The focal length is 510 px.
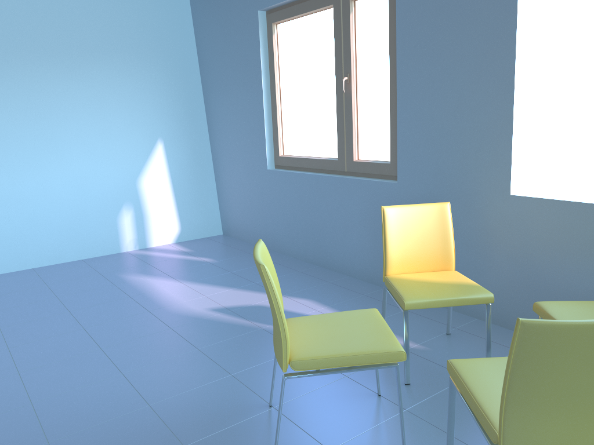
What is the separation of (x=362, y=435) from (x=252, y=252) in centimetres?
271

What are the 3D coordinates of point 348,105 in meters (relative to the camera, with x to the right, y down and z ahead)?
(0.35, -0.80, 3.50)

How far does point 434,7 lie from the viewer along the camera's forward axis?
108 inches

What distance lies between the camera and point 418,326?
2788 millimetres

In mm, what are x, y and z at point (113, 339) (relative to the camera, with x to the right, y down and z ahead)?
(-1002, 641, 2807)

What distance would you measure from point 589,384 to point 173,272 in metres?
3.27

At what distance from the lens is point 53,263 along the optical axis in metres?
4.39

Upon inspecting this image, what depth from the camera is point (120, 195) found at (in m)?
4.63

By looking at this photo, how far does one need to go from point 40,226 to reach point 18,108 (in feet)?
3.20

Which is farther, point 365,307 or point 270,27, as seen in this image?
point 270,27

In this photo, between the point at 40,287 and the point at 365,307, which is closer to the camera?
the point at 365,307

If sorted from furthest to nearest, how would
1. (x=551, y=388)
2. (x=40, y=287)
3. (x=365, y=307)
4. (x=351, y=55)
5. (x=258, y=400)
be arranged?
1. (x=40, y=287)
2. (x=351, y=55)
3. (x=365, y=307)
4. (x=258, y=400)
5. (x=551, y=388)

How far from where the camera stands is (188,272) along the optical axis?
13.1ft

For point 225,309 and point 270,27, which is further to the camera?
point 270,27

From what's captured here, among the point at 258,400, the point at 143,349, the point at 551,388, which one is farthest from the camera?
the point at 143,349

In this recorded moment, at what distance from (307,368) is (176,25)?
4176 millimetres

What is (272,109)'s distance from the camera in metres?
4.23

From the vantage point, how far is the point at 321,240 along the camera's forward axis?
153 inches

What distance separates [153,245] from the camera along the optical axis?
4.84 metres

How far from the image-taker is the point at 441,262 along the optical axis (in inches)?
99.2

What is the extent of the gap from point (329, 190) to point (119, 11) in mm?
2625

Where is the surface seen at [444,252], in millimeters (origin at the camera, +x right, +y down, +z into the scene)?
(720, 149, 2509)

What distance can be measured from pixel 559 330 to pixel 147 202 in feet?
13.7
